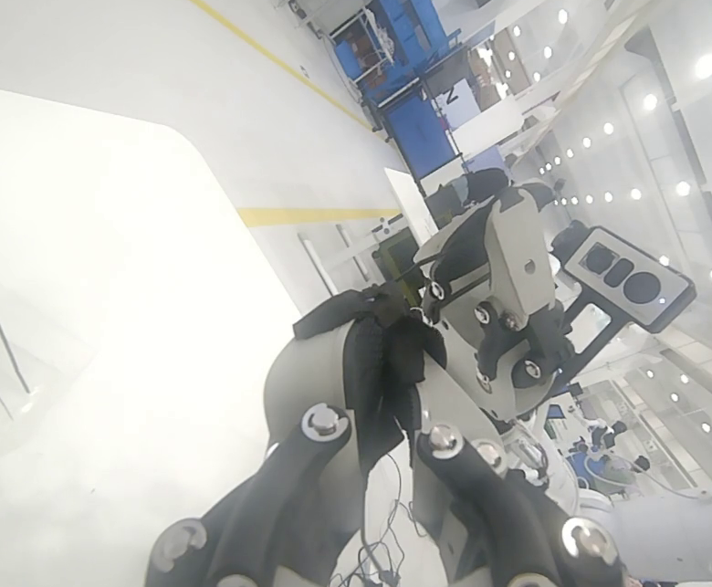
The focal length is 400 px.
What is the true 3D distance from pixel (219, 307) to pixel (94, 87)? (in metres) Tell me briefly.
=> Straight line: 1.49m.
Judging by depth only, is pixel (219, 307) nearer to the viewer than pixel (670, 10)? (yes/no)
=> yes
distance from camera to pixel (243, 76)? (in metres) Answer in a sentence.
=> That's 2.94m.
